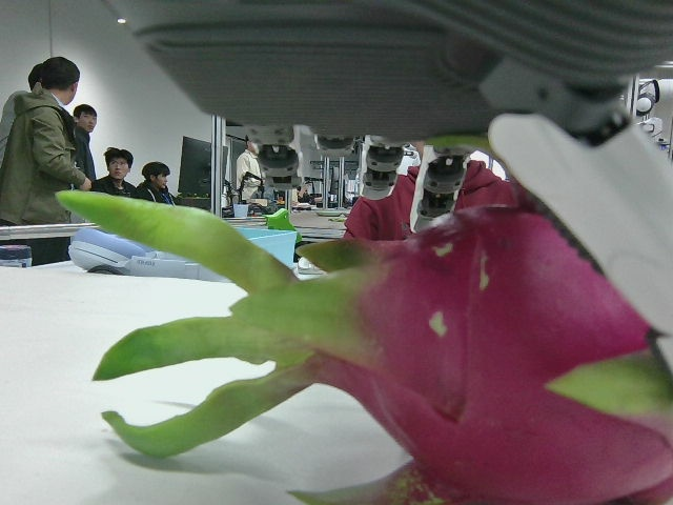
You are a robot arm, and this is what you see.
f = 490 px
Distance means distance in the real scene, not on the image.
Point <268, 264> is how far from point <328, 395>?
roughly 104 mm
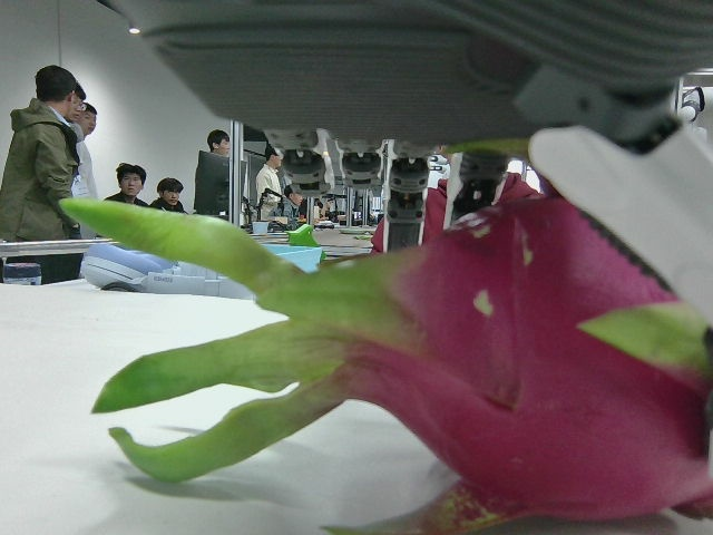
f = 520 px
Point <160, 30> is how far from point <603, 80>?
roughly 64 mm
